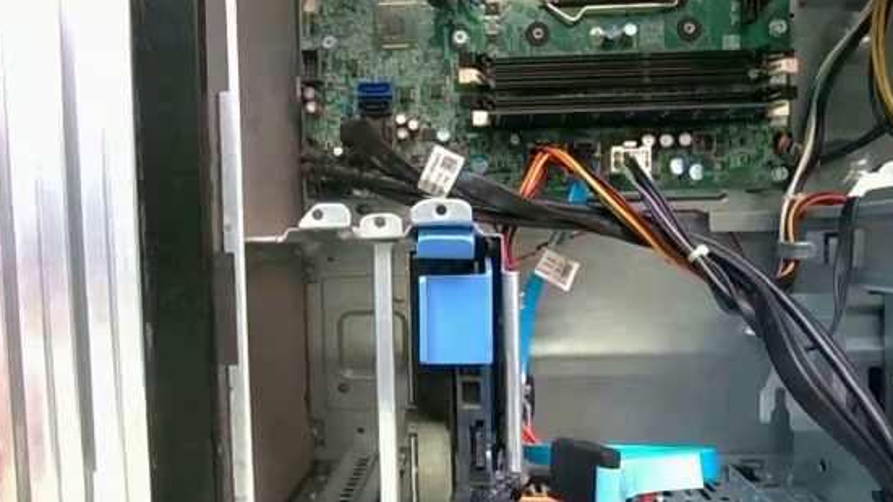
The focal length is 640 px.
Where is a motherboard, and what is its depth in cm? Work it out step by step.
Position in the image: (496, 13)
Edge pixels: (300, 32), (790, 32)
Span in the image = 790 - 300 = 490 px
Real span ~ 24.4 cm
Distance = focal length * real span / span in the image = 640 * 24.4 / 490 = 31.9 cm
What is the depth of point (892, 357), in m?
0.317
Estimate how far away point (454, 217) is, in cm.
18.4
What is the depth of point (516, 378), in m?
0.199
